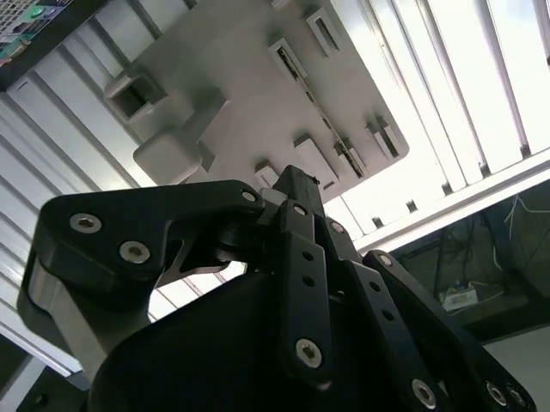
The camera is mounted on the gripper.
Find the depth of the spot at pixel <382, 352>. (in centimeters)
Close to 7.3 centimeters.
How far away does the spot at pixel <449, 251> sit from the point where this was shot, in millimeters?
Looks like 1358 millimeters.
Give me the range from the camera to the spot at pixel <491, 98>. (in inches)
I'd estimate 12.2 inches.
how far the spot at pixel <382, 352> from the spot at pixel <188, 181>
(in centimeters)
29.9 centimeters
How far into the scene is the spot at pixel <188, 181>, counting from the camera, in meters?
Its depth is about 0.345 meters.
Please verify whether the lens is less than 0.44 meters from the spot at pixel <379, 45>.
Yep
